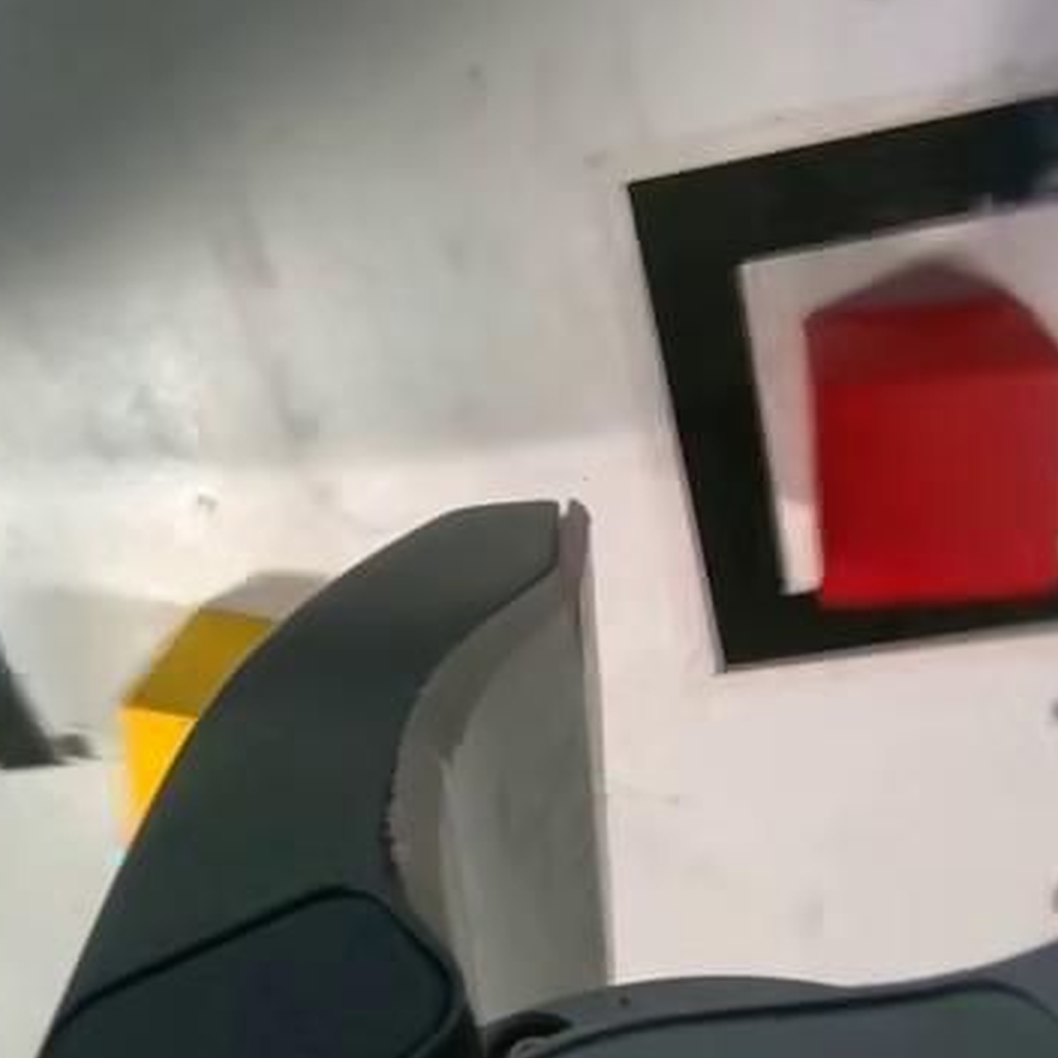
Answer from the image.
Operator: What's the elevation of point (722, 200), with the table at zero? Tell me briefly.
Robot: It's 0.0 centimeters up.
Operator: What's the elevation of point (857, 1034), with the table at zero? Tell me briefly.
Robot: Its height is 18.1 centimeters.
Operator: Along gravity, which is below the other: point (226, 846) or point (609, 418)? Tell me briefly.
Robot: It's point (609, 418).
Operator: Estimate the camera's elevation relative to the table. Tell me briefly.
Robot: The camera is at 22.2 centimeters.
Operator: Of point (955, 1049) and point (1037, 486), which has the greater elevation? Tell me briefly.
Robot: It's point (955, 1049).
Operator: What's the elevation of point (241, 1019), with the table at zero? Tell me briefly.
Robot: It's 17.9 centimeters up.
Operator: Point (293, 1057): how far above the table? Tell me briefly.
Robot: Its height is 18.1 centimeters.
